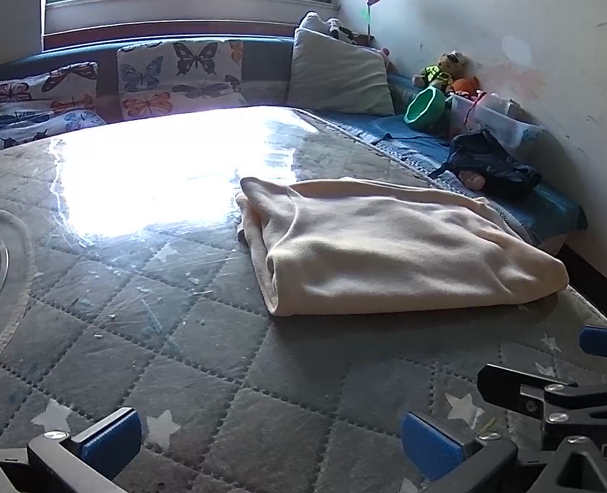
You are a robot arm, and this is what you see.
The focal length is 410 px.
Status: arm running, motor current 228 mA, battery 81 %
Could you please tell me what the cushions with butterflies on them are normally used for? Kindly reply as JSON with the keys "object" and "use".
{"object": "butterfly cushion", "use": "supporting the back or resting against while sitting"}
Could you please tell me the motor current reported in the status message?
228 mA
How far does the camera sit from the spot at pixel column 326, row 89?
2090 millimetres
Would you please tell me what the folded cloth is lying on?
The table with the quilted-pattern cover
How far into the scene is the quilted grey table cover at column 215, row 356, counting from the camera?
215 millimetres
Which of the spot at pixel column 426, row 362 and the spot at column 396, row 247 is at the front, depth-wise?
The spot at pixel column 426, row 362
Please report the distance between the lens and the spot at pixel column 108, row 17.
1999 millimetres
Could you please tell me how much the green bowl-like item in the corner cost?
Sorry, I can't tell its price from the photo.
